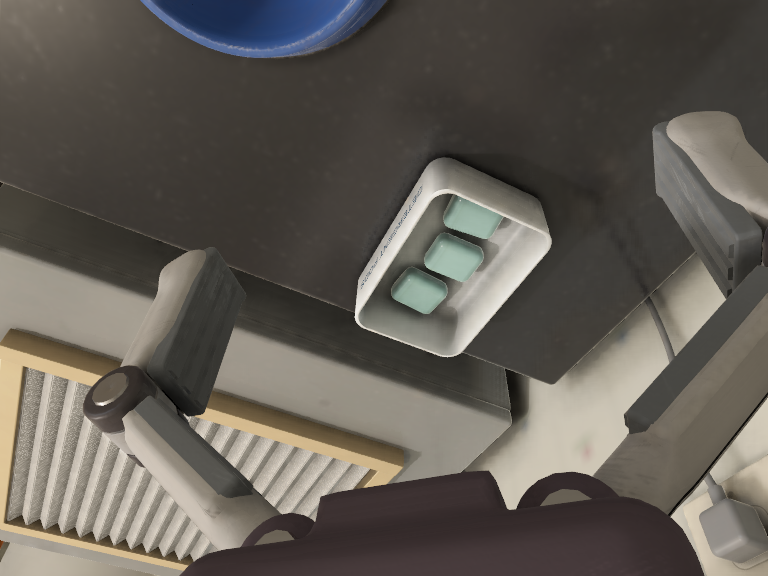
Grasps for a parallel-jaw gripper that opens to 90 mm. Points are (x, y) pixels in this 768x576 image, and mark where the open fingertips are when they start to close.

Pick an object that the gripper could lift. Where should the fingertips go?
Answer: [[376, 229], [447, 259]]

